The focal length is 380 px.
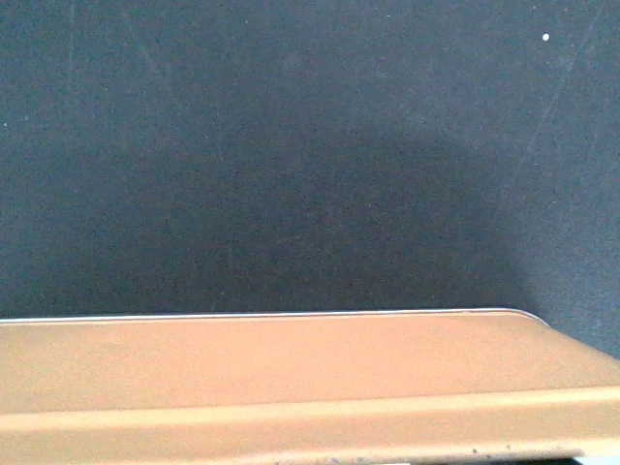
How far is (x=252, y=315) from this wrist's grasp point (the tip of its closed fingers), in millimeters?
21

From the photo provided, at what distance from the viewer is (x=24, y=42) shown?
9.1 cm

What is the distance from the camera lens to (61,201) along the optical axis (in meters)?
0.095

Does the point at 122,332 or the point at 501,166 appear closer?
the point at 122,332

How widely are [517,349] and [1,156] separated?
0.415 ft

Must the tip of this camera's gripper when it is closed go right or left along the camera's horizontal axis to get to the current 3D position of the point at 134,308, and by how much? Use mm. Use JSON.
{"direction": "left", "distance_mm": 47}

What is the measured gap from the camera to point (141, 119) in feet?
0.311

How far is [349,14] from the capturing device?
9.6cm

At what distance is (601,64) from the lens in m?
0.103

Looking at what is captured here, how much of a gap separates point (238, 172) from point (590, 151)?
98mm

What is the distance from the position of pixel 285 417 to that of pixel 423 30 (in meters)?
0.097

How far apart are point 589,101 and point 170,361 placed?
0.407ft

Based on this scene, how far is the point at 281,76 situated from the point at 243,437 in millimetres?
82

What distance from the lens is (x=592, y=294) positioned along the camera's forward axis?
4.35 inches

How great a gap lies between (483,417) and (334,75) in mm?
83

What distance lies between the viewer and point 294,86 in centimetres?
9.7

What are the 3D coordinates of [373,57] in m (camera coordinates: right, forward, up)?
(0.016, 0.098, 0.046)

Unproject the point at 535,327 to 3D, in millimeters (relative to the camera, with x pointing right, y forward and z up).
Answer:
(53, 89, -22)

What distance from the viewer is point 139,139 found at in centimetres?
9.5

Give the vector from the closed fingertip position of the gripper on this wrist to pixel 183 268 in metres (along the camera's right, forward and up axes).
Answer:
(-0.034, 0.004, 0.024)

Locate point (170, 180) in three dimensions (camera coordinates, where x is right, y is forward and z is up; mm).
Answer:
(-36, 97, 14)

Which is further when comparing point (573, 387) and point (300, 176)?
point (300, 176)

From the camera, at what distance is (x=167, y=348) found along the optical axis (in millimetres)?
73

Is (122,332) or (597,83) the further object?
(597,83)
